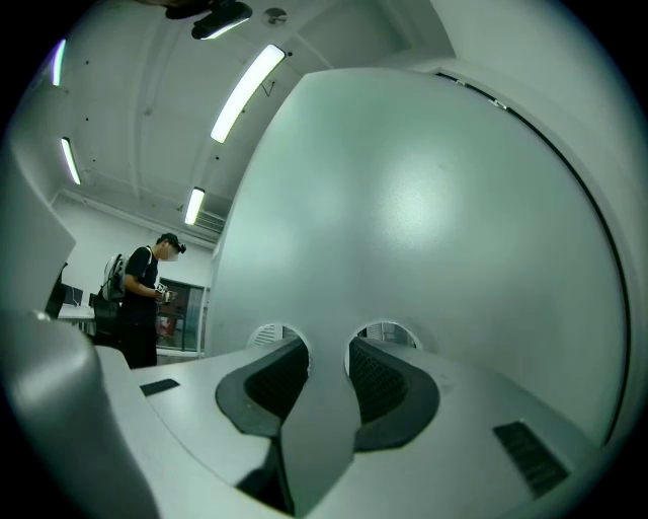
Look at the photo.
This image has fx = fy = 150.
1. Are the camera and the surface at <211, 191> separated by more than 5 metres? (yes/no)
No.
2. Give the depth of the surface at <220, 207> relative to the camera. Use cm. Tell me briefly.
The camera is separated from the surface at <220, 207> by 318.9 centimetres.
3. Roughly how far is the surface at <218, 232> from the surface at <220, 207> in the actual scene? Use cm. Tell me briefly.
The Euclidean distance from the surface at <218, 232> to the surface at <220, 207> measures 63.3 centimetres.
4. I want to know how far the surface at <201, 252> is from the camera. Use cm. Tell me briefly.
In camera coordinates, the surface at <201, 252> has a depth of 341.4 centimetres.
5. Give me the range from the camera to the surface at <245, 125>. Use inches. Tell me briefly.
The surface at <245, 125> is at a depth of 67.4 inches.
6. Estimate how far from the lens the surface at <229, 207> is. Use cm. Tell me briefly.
The range from the camera to the surface at <229, 207> is 323.2 centimetres.
